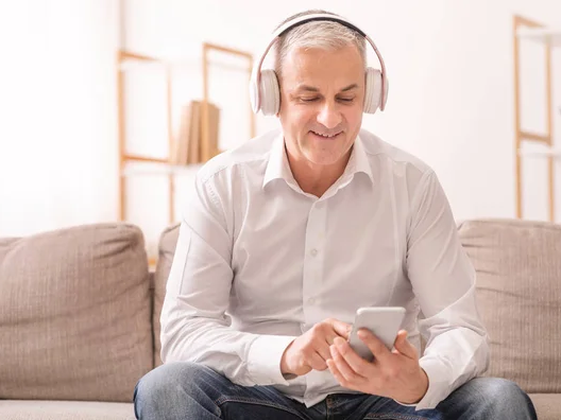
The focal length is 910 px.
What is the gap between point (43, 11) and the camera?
3.95m

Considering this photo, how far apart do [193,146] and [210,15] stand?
81 cm

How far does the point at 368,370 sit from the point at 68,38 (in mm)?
3222

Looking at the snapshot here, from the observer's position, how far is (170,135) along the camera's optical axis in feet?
13.6

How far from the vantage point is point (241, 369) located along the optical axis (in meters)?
1.39

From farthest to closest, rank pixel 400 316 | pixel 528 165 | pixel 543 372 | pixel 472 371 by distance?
1. pixel 528 165
2. pixel 543 372
3. pixel 472 371
4. pixel 400 316

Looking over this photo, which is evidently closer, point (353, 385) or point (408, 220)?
point (353, 385)

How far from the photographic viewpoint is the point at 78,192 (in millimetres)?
4111

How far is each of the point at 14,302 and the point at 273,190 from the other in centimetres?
71

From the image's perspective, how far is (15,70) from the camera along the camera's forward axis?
3804mm

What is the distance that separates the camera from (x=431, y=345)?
139 cm

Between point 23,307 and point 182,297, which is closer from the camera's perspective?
point 182,297

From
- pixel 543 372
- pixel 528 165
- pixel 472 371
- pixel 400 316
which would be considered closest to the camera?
pixel 400 316

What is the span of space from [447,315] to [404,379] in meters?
0.21

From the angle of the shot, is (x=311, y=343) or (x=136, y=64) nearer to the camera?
(x=311, y=343)

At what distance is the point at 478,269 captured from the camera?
1935 mm

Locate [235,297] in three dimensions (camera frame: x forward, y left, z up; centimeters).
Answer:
(158, 8, -15)

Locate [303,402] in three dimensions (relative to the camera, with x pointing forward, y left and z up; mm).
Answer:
(1475, -37, -312)

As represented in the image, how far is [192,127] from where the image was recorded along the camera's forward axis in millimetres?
3771

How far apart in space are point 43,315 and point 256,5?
2.53 metres

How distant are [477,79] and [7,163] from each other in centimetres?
197

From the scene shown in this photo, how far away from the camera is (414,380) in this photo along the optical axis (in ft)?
4.11

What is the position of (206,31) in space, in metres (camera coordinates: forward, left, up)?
(4.27, 0.35, 0.84)
